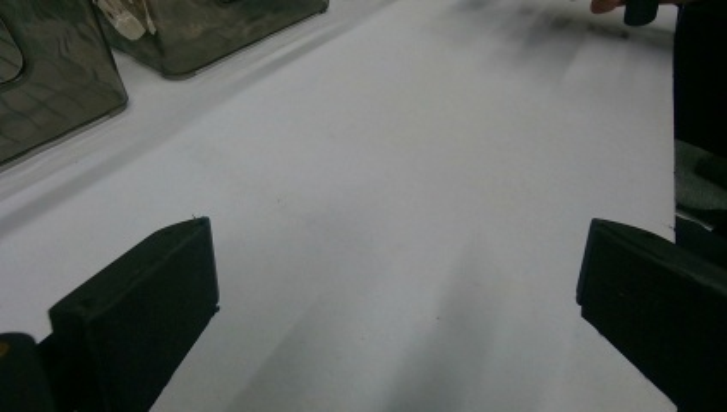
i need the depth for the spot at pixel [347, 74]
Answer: It's about 23.8 cm away.
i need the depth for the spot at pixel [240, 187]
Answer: 16.5 cm.
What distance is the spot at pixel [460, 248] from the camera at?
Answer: 16.2 cm or so.
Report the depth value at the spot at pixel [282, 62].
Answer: Roughly 23.6 cm from the viewpoint.
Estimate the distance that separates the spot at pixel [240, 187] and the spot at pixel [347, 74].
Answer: Around 11.4 cm, point to point.
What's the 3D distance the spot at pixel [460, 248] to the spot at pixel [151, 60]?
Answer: roughly 19.1 cm
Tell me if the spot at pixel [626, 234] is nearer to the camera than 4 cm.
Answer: no
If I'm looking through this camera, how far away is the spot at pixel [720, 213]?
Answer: 98.1 cm or so.
